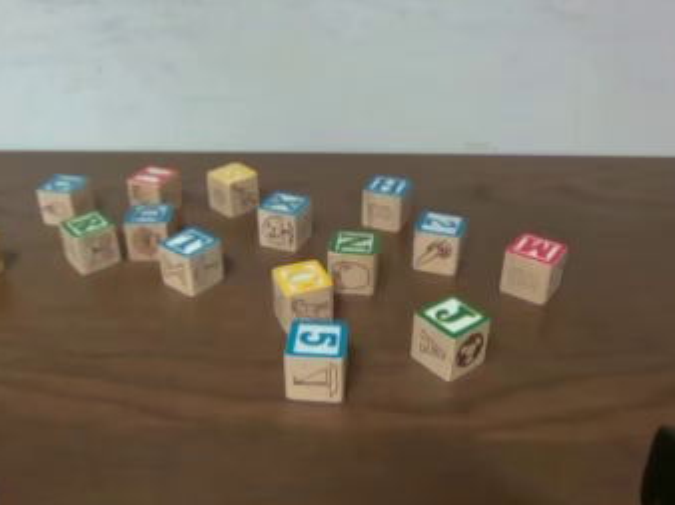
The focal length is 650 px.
**Question:** If the robot grabbed the block near (450, 328) when it meant to grab the blue-lettered cube near (284, 214), did it err to the left or right?
1) left 2) right
**Answer:** 2

**Question:** Starting at the block near (450, 328) in the picture, which direction, right or left, leads horizontally to the blue-lettered cube near (284, 214)?
1) left 2) right
**Answer:** 1

**Question:** Scanning this photo from top to bottom, which of the blue-lettered cube near (284, 214) or the block near (450, 328) do you reach last?
1) the blue-lettered cube 2) the block
**Answer:** 2

